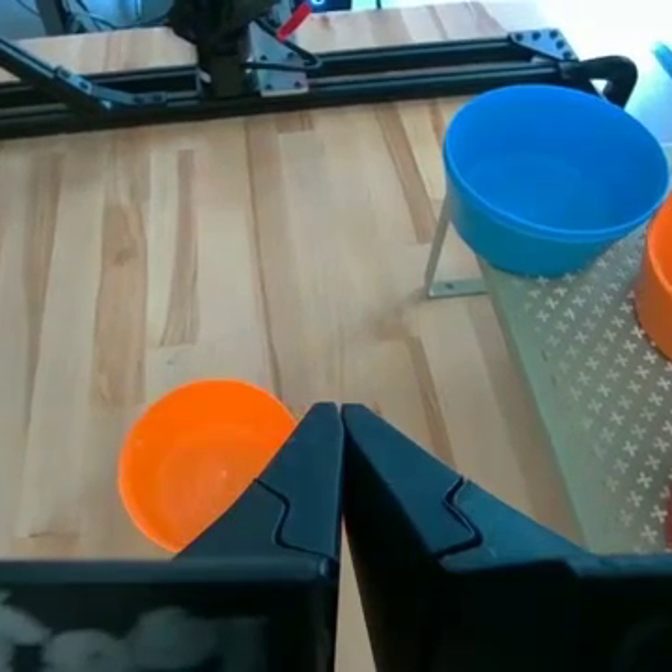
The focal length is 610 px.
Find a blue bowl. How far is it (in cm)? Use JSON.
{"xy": [555, 161], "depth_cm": 37.7}
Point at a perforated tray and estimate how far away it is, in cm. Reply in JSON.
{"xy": [626, 407], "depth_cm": 30.5}
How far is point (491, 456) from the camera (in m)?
0.436
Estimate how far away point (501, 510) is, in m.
0.068
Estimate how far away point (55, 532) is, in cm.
41.2
